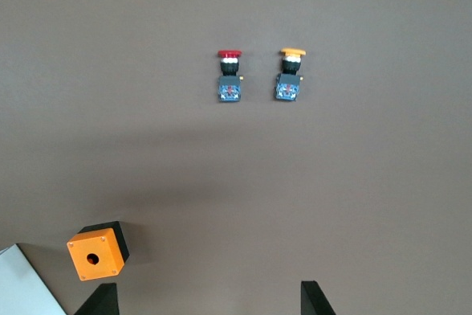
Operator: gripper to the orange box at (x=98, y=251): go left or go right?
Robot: Confirmed: left.
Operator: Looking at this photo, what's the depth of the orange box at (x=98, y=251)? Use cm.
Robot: I'd estimate 53.2 cm.
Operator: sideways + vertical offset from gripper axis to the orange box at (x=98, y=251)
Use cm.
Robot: It's 21.2 cm to the left and 11.5 cm down in the gripper's frame.
